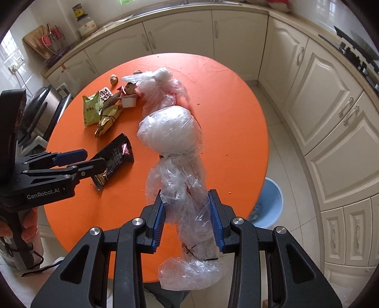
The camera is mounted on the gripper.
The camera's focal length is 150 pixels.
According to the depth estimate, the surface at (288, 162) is 86.8 centimetres from the camera.
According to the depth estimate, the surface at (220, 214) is 8.5 centimetres from the camera.
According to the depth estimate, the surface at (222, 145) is 21.0 centimetres from the camera.
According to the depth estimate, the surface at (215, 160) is 20.3 centimetres from the camera.
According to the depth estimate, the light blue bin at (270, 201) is 66.3 centimetres from the camera.
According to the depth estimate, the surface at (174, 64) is 32.7 centimetres from the camera.
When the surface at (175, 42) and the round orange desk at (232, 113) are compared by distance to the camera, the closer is the round orange desk at (232, 113).
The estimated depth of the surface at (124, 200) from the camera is 19.6 centimetres.
